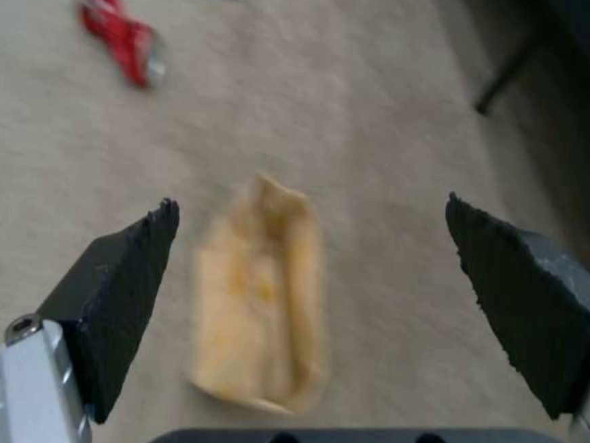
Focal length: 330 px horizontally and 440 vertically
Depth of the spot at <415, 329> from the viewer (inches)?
16.7 inches
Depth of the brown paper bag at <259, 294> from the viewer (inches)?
13.1 inches
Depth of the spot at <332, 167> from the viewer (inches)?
19.6 inches
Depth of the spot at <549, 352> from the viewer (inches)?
3.2 inches
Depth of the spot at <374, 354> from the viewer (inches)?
15.3 inches
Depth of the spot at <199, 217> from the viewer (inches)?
15.0 inches
